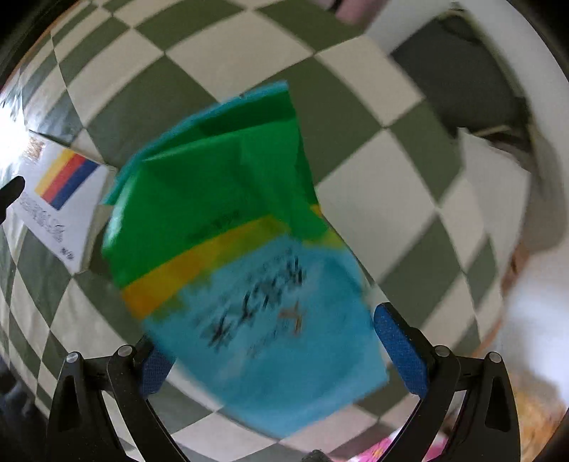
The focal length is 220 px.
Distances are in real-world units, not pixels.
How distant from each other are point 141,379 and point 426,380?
103 millimetres

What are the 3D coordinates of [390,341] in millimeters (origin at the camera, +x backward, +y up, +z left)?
(-90, -49, -52)

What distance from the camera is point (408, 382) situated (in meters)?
0.07

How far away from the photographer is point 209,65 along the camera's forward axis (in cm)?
10.8

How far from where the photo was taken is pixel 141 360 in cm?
6.2

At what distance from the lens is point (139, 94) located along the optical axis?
0.10m

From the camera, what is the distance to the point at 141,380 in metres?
0.06

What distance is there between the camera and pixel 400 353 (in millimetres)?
78

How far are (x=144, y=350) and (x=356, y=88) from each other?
20.1 cm

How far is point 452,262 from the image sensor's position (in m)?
0.16

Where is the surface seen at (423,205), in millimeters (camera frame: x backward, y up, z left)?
(-143, 29, -109)

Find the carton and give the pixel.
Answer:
(60, 206)

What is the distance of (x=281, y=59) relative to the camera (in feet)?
0.38
